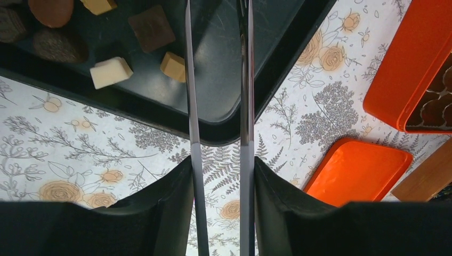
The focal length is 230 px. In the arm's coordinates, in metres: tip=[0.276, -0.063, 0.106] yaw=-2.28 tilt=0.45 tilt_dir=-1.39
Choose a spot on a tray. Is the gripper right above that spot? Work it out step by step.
Tray: at (224, 90)
Where the gripper would land: (223, 159)
Gap right in the image ~ 0.030 m
Gap up in the image ~ 0.008 m
Image right, in the arm's axes = (cos(yaw), sin(yaw)) = (cos(-2.28), sin(-2.28)) = (-0.651, -0.759)
Image up, in the arm's axes = (-sin(yaw), cos(yaw)) = (0.759, -0.651)
Move = gap right * image right + gap up * image up = 0.030 * (-0.651, -0.759) + 0.008 * (0.759, -0.651) = (-0.013, -0.028) m
New position = tip + move = (0.276, -0.063) + (-0.013, -0.028) = (0.263, -0.091) m
Distance to move = sqrt((-0.013)**2 + (-0.028)**2) = 0.031 m
Lined up (within 0.02 m)? 0.031 >= 0.02, so no
